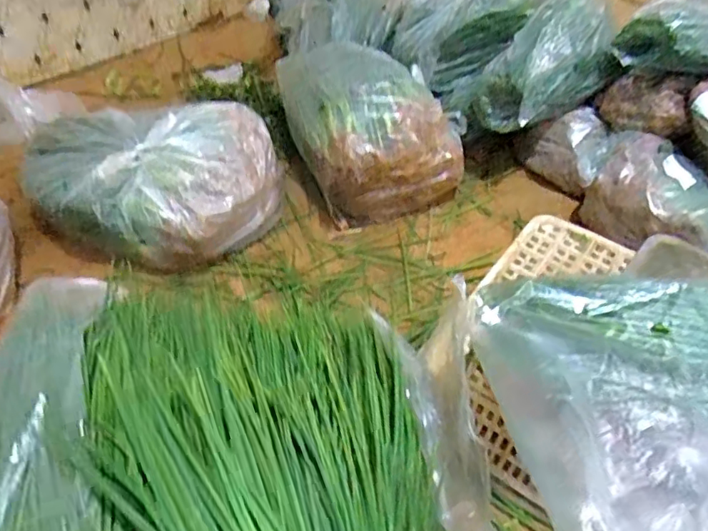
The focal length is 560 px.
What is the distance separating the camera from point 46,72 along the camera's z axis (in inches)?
58.30

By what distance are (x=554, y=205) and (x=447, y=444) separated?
76.2cm

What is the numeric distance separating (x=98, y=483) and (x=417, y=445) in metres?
0.349

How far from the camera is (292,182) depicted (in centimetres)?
125.4

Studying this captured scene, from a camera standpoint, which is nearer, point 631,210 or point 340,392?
point 340,392

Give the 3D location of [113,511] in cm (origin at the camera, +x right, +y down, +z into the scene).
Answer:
(-21.5, 21.9, 50.0)

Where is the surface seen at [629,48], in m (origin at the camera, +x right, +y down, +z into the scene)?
(0.559, -0.439, 1.134)

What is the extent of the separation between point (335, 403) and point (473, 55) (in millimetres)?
1014

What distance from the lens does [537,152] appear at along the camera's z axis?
1272 mm

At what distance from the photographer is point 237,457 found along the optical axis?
1.908 ft

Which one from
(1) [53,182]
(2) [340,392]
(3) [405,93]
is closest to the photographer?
(2) [340,392]

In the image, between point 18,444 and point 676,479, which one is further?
point 18,444

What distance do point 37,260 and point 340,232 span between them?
60.9 centimetres

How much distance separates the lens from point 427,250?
3.708ft

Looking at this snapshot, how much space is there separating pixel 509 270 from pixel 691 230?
15.25 inches

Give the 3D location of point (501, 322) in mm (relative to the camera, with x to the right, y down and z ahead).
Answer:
(152, 59, 579)

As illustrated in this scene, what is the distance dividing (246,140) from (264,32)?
0.820m

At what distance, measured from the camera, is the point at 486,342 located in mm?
586

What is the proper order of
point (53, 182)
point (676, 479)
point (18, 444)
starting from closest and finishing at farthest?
1. point (676, 479)
2. point (18, 444)
3. point (53, 182)

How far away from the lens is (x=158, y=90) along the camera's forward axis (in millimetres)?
1448

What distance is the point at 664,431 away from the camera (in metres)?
0.469

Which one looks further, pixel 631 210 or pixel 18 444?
pixel 631 210

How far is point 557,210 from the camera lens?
1.262 metres
